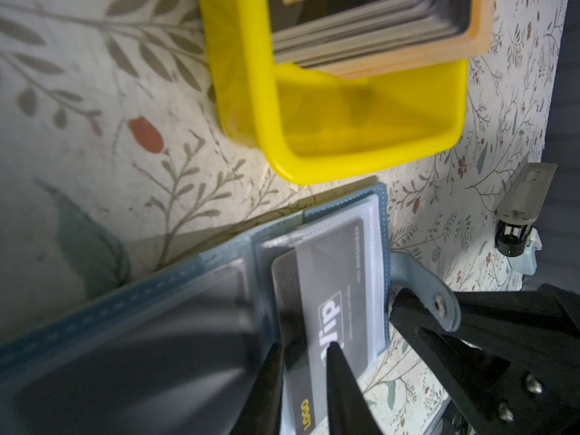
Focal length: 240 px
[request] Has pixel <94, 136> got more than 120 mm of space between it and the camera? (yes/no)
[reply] no
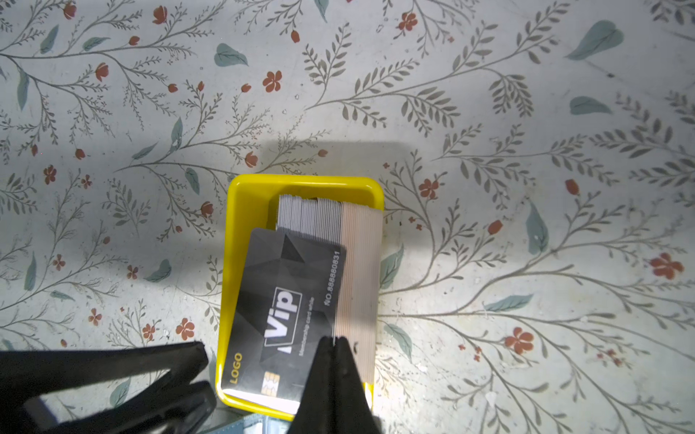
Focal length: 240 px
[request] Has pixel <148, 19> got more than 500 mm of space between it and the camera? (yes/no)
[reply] no
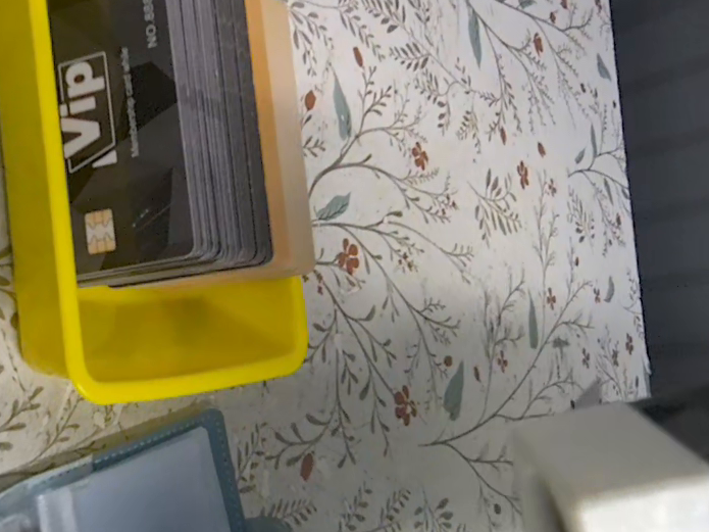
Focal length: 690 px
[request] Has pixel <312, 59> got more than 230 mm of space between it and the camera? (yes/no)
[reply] yes
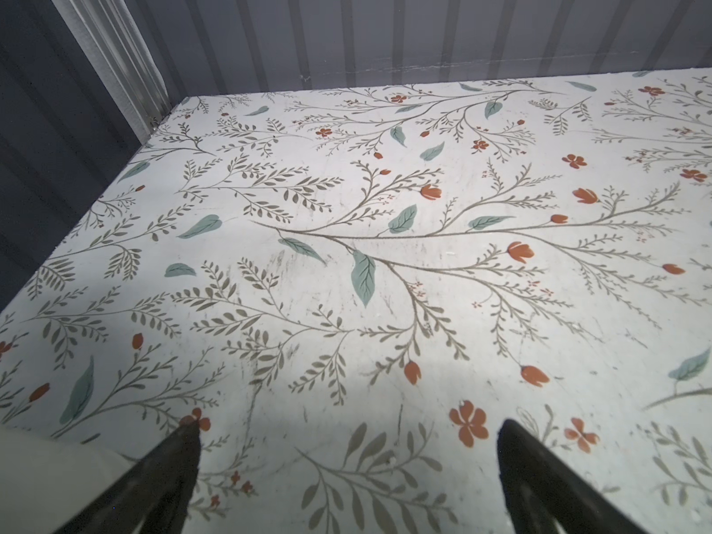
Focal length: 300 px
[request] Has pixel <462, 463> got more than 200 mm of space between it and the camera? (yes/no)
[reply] no
